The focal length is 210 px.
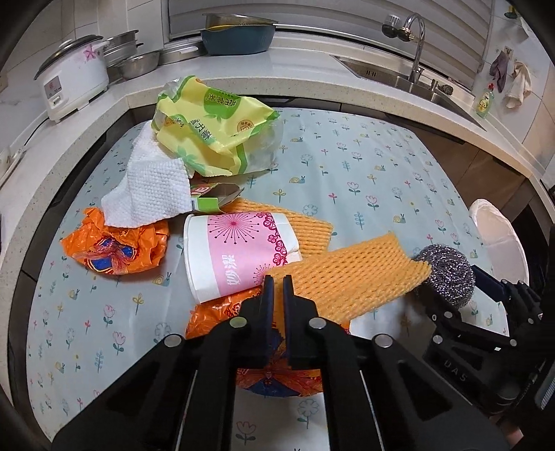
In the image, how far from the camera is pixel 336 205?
0.241m

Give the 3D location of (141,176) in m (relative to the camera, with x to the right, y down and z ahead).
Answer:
(-0.136, -0.049, 0.178)

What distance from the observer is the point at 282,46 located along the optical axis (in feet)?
2.216

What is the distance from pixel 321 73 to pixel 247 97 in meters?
0.313

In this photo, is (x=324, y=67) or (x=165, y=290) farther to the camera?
(x=324, y=67)

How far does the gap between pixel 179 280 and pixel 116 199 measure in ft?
0.414

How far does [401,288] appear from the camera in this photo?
13.0 cm

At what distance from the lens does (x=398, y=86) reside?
701mm

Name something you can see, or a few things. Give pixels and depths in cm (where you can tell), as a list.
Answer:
- orange wrapper (215, 312): 14.3 cm
- blue basin (239, 35)
- pink-and-white paper cup (239, 250): 14.9 cm
- white paper towel (149, 194): 17.7 cm
- orange foam net (350, 278)
- small green carton (215, 198)

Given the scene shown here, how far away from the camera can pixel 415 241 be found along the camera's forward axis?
0.215 m

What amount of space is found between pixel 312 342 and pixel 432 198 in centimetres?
30.4

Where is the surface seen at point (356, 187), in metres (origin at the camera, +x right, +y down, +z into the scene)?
(0.102, -0.049, 0.262)

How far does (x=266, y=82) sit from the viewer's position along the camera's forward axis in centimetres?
35.7

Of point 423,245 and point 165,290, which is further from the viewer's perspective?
point 423,245

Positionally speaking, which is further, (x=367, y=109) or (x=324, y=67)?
(x=324, y=67)

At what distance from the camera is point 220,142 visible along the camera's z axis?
8.01 inches

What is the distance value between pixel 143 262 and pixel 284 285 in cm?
12.5

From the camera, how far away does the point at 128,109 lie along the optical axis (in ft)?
1.188
